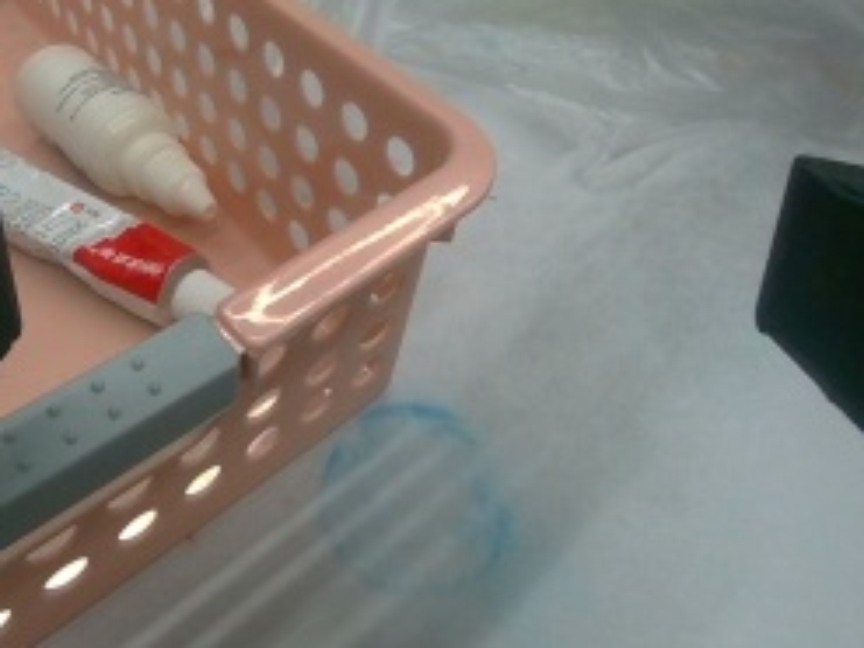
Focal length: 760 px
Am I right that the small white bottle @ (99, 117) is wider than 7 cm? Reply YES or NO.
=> NO
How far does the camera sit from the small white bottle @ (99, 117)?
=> Measured from the camera, the small white bottle @ (99, 117) is 22.5 cm away.
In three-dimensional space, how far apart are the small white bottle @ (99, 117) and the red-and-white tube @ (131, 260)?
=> The red-and-white tube @ (131, 260) lies at a distance from the small white bottle @ (99, 117) of about 5.1 cm.
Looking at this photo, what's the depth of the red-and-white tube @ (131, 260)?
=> Looking through the camera, the red-and-white tube @ (131, 260) is about 20.1 cm away.
